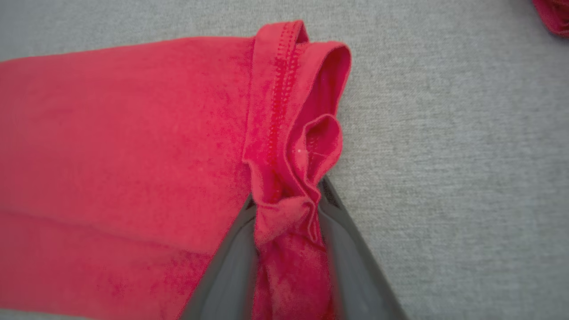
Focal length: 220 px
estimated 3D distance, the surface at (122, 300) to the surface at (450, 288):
129 millimeters
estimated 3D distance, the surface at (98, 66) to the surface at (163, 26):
47 millimeters
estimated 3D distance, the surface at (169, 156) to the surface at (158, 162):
6 millimeters
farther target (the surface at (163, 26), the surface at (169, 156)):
the surface at (163, 26)
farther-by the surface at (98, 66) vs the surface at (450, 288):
37 millimeters
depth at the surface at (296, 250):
80 millimeters
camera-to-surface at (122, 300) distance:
87 millimeters
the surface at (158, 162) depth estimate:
98 millimeters
